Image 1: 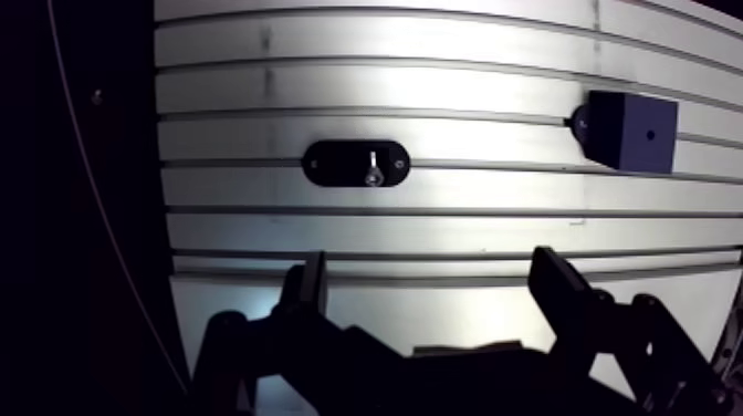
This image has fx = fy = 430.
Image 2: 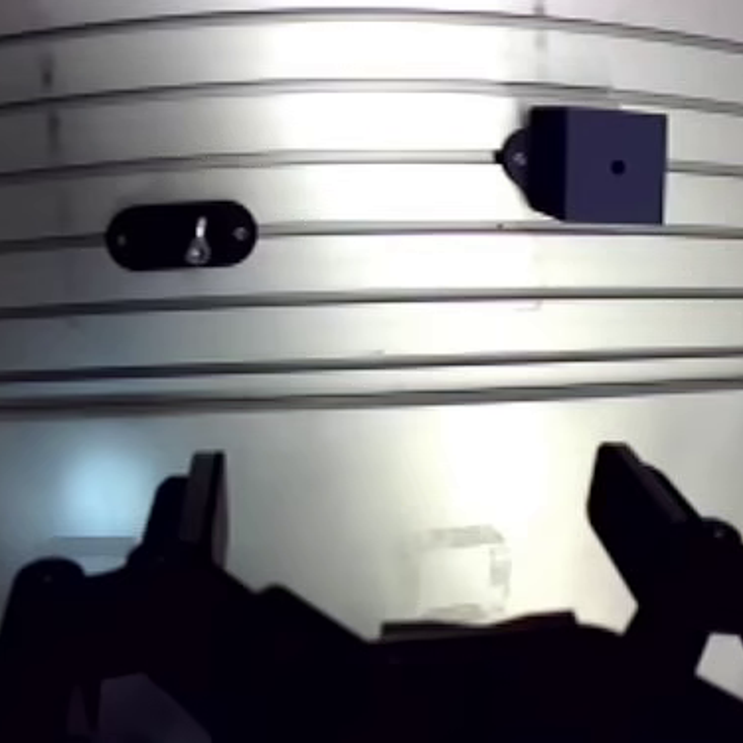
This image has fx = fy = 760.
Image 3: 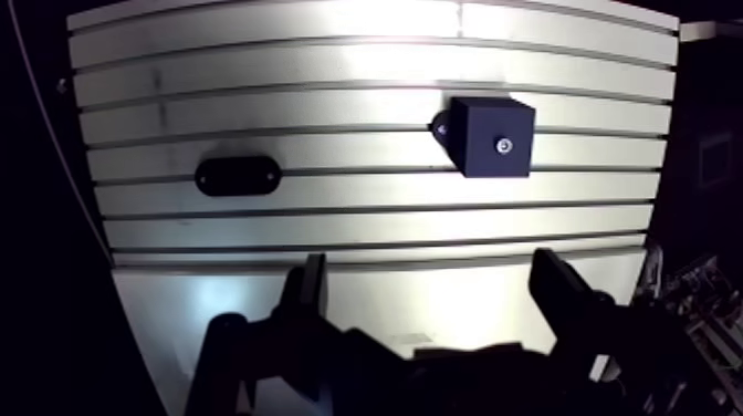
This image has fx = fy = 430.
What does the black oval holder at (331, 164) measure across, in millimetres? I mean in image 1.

Roughly 46 mm.

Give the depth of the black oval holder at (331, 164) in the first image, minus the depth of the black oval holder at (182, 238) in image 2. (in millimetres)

-102 mm.

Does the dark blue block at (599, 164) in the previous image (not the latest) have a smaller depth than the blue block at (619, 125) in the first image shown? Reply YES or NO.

NO.

